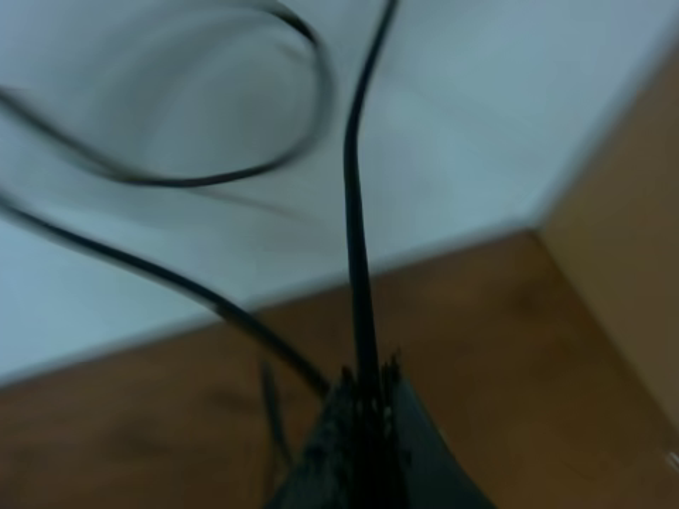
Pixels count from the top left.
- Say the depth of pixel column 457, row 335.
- about 444 mm
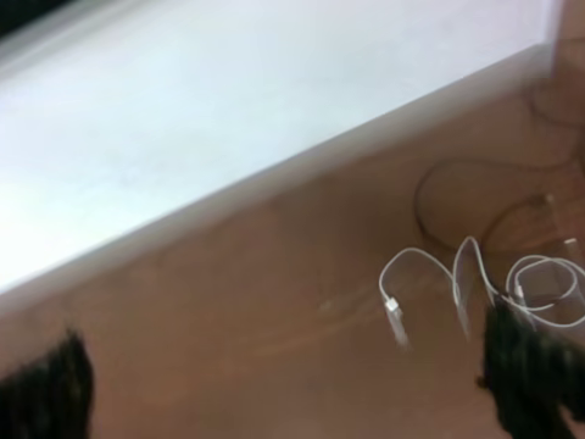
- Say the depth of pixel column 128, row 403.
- about 583 mm
